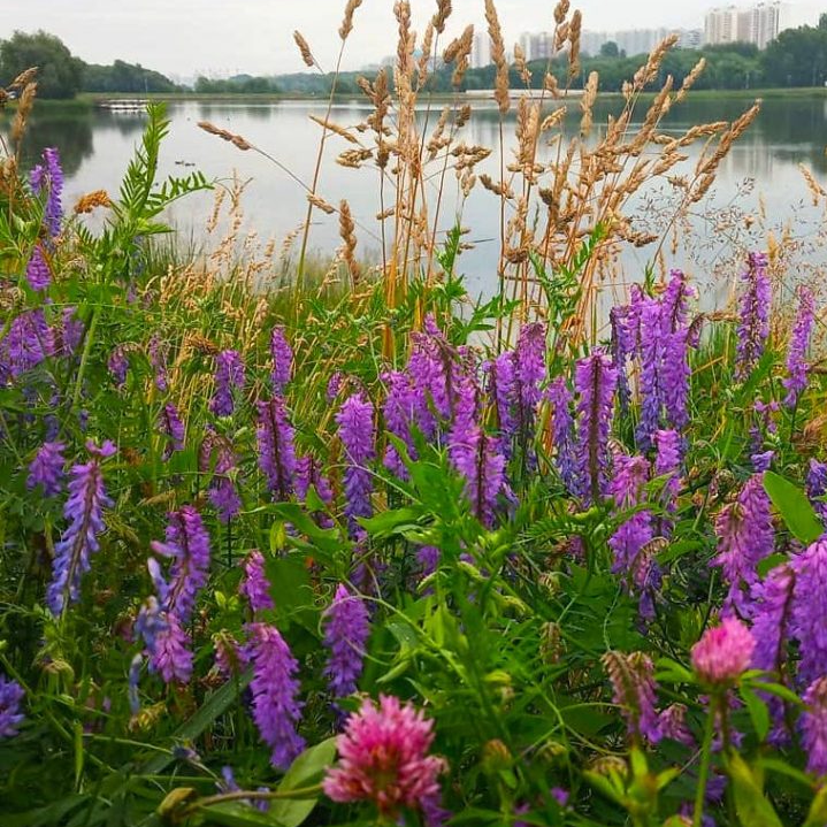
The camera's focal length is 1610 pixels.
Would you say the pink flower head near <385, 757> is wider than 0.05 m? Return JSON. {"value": false}
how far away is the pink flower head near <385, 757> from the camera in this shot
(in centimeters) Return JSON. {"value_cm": 40.2}
